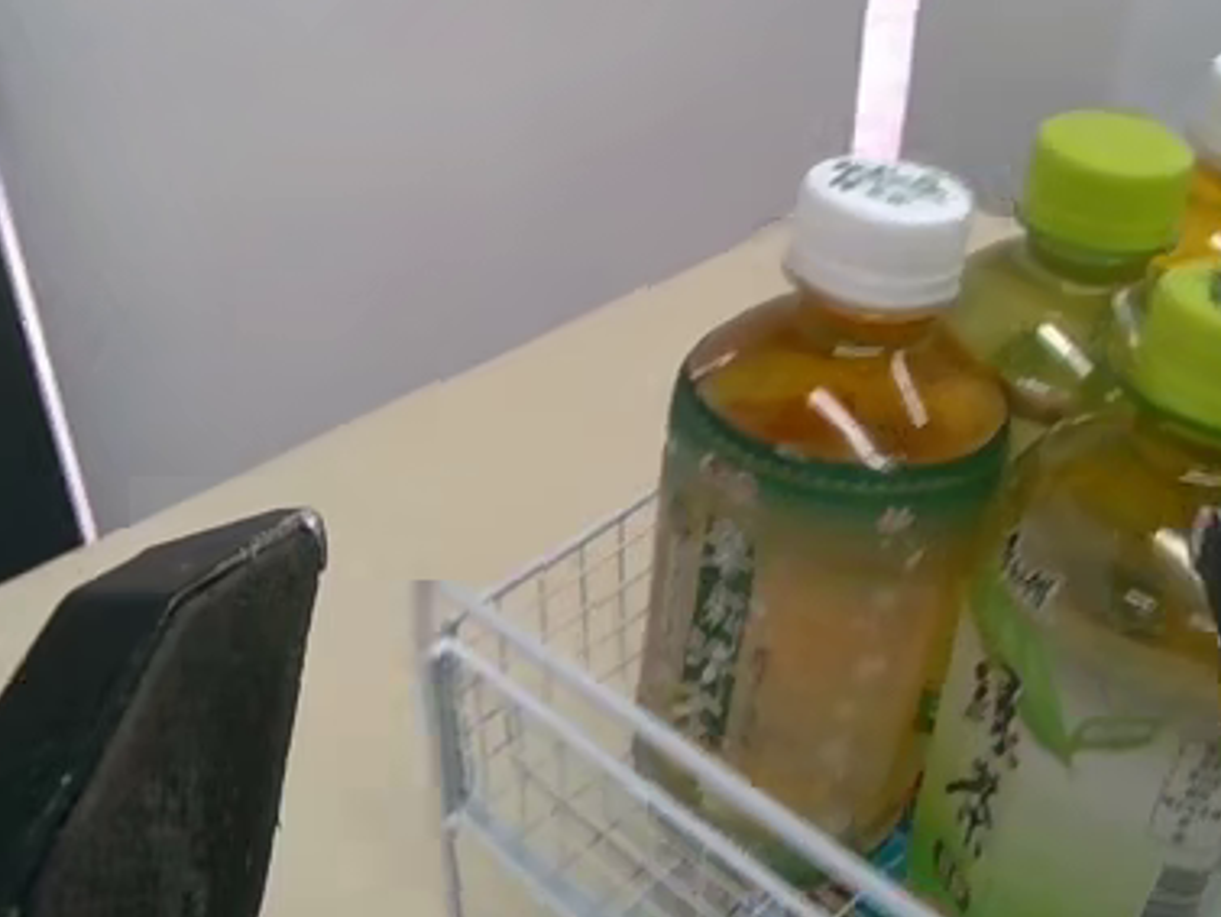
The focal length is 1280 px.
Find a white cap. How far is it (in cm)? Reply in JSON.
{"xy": [882, 228], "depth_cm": 21.4}
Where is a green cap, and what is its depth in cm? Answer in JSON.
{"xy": [1112, 173], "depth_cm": 24.3}
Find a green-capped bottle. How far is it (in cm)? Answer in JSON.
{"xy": [1089, 814], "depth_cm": 20.6}
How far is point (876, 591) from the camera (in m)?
0.231
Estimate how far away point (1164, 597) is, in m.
0.191
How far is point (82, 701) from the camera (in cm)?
6.8
